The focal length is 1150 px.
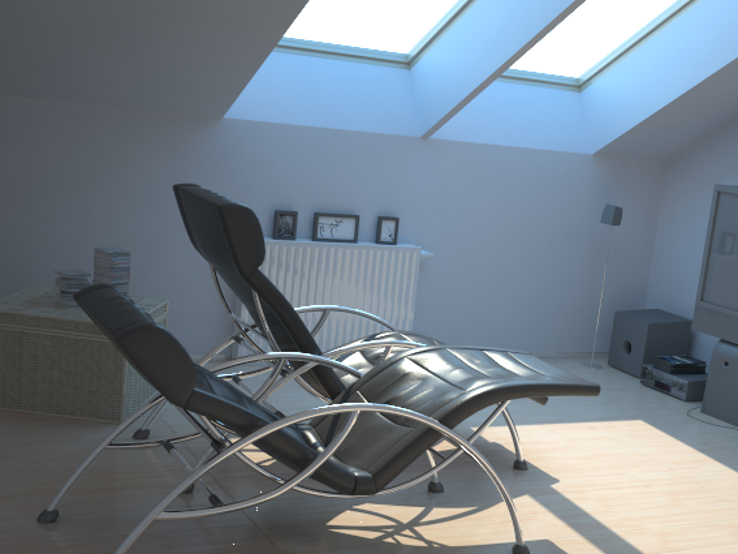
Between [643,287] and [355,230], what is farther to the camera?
[643,287]

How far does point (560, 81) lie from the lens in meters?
8.32

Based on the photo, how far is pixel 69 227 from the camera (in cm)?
686

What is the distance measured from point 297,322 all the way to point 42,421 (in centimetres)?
154

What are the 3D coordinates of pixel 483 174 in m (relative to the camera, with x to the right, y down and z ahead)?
(0.78, -0.70, 7.90)

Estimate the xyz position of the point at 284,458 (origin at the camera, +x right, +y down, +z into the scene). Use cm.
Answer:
(-31, 66, 421)

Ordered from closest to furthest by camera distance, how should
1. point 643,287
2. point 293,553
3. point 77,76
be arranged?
point 293,553, point 77,76, point 643,287

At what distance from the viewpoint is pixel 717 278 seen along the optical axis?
23.7 ft

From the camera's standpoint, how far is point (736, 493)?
567 cm

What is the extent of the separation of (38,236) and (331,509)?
2.77 m

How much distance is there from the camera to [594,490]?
552 centimetres

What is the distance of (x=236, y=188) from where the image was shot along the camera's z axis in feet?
23.7

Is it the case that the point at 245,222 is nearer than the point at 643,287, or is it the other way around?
the point at 245,222

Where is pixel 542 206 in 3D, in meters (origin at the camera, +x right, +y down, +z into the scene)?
(1.23, -0.50, 8.14)

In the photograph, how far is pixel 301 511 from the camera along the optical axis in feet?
16.2

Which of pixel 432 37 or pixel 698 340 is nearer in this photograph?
pixel 432 37

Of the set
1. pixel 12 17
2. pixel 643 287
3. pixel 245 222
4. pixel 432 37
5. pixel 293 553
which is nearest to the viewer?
pixel 293 553

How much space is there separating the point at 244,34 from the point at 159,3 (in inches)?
20.3

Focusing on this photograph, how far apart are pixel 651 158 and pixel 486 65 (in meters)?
2.09

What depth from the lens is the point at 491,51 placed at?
270 inches

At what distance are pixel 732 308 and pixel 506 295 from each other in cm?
169

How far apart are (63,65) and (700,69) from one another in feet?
12.4

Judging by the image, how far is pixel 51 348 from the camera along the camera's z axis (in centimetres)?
590
